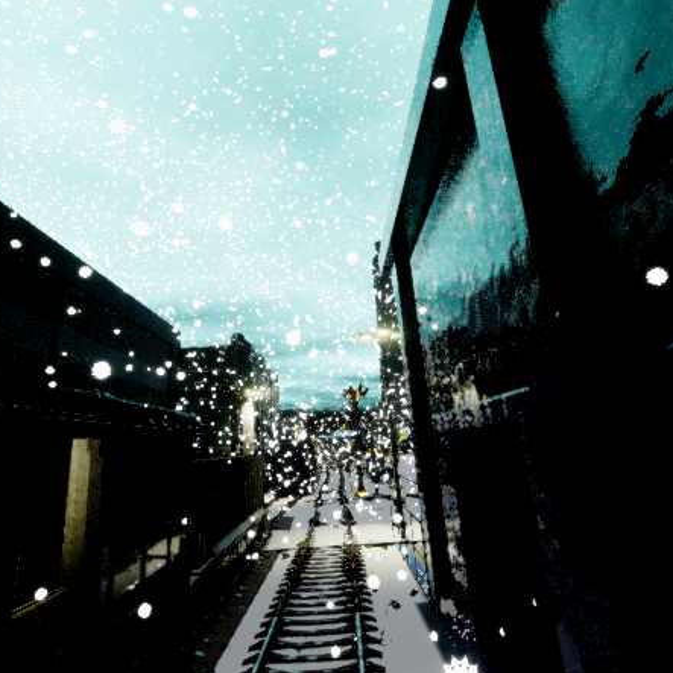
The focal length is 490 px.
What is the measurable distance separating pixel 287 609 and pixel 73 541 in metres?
6.16

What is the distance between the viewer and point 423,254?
45.1 ft

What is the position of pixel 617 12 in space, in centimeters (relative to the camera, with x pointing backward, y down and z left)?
(-416, -293, -254)

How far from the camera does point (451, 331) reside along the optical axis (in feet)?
37.3

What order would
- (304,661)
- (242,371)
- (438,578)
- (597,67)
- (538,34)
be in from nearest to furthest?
(597,67)
(538,34)
(304,661)
(438,578)
(242,371)

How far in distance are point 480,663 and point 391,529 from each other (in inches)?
640

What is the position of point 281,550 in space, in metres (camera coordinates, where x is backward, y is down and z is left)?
(-23.55, 9.60, 2.55)

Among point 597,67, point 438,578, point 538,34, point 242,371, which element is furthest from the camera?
point 242,371

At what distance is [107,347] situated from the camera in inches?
740

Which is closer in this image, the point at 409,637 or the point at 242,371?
the point at 409,637

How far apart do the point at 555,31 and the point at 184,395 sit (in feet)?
161

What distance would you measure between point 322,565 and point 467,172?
16.5 metres

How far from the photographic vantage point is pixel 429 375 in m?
14.6

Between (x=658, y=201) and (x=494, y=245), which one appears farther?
(x=494, y=245)

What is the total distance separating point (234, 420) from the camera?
44963 millimetres

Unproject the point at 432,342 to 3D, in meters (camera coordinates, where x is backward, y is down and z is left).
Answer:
(-13.68, 0.08, -2.63)

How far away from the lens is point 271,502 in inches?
1718

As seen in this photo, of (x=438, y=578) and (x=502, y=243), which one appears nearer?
(x=502, y=243)

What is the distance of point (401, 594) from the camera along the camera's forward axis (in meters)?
16.2

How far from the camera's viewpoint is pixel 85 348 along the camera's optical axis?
17.1 m

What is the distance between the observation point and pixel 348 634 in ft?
42.0

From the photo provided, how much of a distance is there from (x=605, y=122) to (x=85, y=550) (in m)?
12.9

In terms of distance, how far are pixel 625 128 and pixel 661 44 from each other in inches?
28.8
